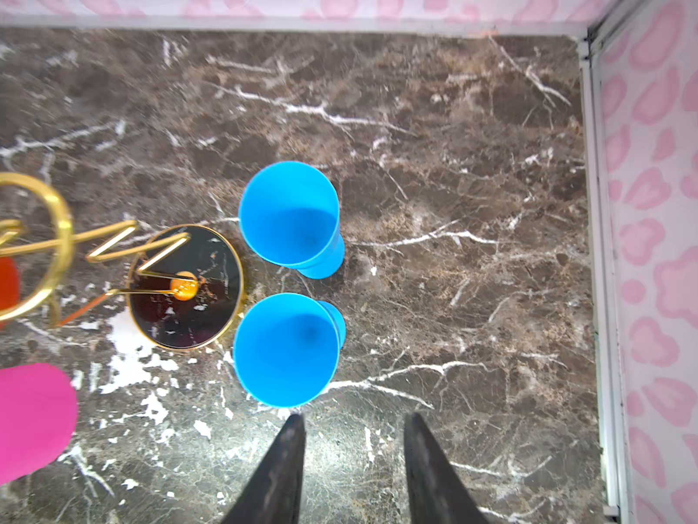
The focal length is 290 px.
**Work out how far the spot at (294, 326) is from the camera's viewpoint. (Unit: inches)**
12.6

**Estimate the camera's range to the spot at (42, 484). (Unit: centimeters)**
38.3

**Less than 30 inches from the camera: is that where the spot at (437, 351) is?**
Yes.

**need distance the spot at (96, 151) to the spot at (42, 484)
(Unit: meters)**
0.426

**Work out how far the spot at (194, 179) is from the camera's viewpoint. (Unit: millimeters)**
428

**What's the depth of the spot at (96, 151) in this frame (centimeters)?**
43.8

